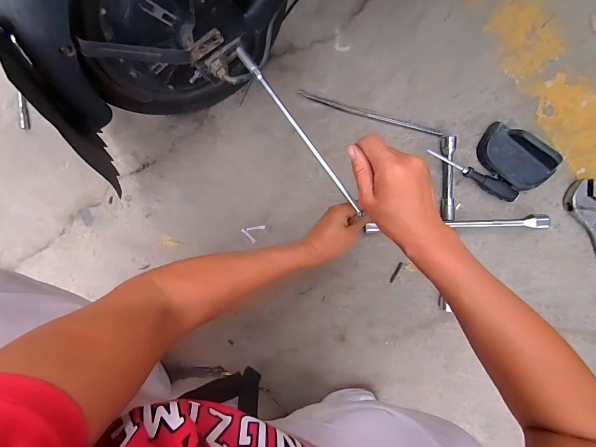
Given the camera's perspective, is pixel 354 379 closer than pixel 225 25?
No

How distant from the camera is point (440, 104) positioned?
22.08 inches

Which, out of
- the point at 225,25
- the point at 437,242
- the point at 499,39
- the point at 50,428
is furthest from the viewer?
the point at 499,39

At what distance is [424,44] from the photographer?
1.825 ft

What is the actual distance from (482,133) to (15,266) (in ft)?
3.345

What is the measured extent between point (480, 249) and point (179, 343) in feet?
2.184

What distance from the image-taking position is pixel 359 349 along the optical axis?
594 mm

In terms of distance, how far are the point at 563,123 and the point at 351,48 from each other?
1.483 feet

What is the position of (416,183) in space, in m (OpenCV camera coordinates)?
(0.115, -0.039, 0.268)

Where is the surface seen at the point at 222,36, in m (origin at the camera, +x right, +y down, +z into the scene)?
(-0.099, -0.245, 0.364)

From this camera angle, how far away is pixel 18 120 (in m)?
0.565

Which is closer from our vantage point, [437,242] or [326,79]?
[437,242]

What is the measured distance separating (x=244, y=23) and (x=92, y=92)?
0.738 feet

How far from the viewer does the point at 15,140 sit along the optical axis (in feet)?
1.858

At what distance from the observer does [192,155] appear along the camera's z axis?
0.580m

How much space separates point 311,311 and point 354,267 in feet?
0.429

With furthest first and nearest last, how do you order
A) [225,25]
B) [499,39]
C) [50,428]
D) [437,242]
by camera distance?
[499,39] → [225,25] → [437,242] → [50,428]

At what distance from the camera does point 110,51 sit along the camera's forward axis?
1.094 ft

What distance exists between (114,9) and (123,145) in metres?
0.300

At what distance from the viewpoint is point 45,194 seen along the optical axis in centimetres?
57.3

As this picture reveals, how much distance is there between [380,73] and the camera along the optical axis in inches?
22.23

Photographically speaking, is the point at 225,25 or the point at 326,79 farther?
the point at 326,79

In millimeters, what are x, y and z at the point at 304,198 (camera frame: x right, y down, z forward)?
(14, -51, 577)
